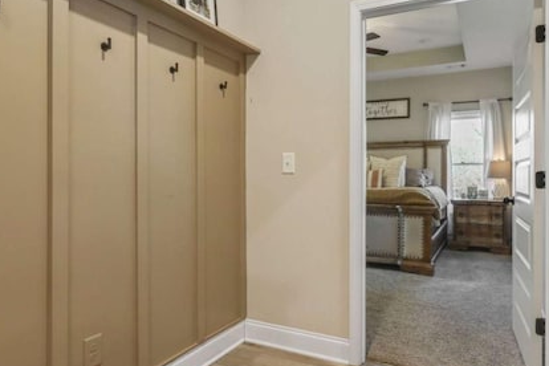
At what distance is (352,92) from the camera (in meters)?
2.10

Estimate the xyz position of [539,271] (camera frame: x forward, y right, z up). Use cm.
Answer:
(183, 125, -42)

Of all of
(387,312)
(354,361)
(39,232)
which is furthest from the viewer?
(387,312)

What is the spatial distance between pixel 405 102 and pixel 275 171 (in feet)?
14.7

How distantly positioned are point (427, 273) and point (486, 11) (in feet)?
8.17

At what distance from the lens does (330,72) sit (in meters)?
2.18

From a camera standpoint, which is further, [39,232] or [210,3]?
[210,3]

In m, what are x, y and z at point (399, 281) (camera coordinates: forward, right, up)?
(3.71, 1.19, -0.94)

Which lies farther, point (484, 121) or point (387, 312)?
point (484, 121)

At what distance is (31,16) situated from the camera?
52.5 inches

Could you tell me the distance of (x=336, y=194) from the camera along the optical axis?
218 cm

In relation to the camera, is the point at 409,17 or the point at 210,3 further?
the point at 409,17

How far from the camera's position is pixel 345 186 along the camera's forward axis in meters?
2.15

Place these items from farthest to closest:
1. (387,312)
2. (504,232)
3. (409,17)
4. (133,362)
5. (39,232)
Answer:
(504,232), (409,17), (387,312), (133,362), (39,232)

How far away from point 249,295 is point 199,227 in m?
0.65

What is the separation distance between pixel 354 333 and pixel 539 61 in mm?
1638

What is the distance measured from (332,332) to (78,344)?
51.2 inches

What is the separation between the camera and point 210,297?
2197mm

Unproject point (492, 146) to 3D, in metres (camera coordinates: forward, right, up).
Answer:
(5.65, 3.17, 0.53)

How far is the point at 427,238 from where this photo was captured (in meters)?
3.96

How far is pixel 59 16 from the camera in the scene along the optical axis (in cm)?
140

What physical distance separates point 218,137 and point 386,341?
5.29 feet

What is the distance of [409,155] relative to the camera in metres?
6.10
